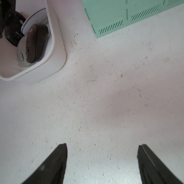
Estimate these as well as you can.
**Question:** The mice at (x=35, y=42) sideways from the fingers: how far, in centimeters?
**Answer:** Left: 16.6 centimeters

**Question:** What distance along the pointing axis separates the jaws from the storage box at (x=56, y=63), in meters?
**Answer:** About 0.190 meters

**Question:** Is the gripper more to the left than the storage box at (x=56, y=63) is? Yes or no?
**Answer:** No

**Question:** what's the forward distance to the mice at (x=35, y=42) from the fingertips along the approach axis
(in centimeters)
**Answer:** About 20.3 centimeters

